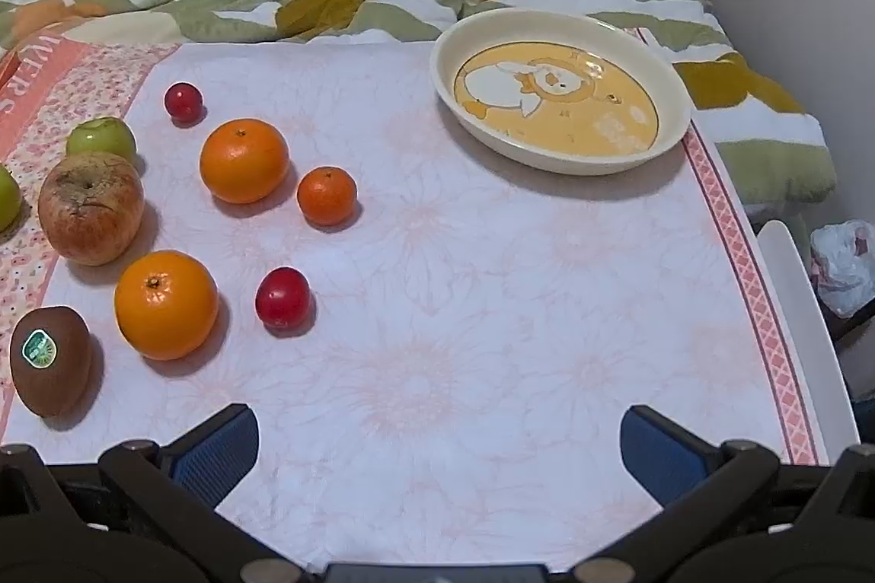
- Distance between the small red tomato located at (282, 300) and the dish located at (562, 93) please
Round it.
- 0.27 m
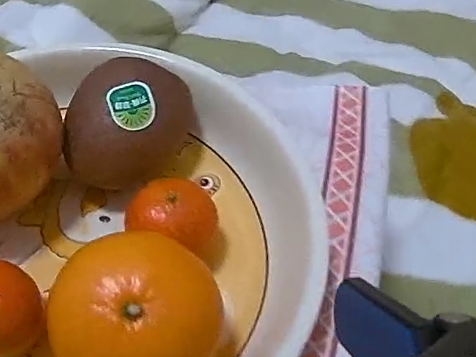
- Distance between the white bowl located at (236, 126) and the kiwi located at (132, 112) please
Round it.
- 0.05 m
